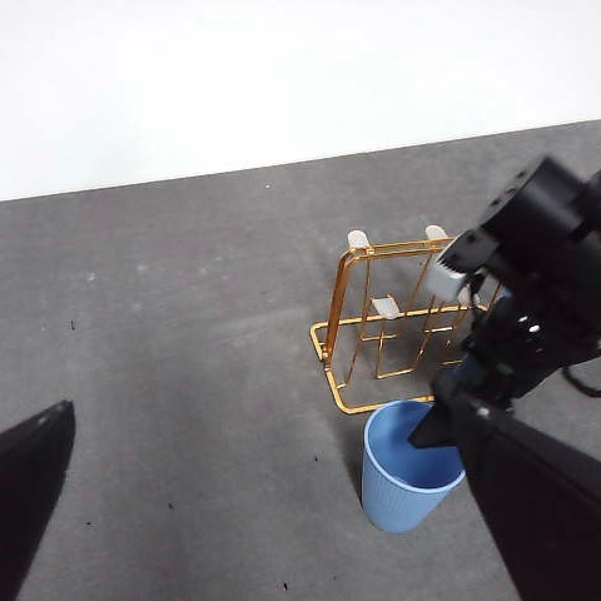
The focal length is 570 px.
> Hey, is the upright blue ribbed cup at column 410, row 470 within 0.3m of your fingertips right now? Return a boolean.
False
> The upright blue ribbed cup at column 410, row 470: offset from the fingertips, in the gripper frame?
Right by 0.134m, down by 0.259m, forward by 0.324m
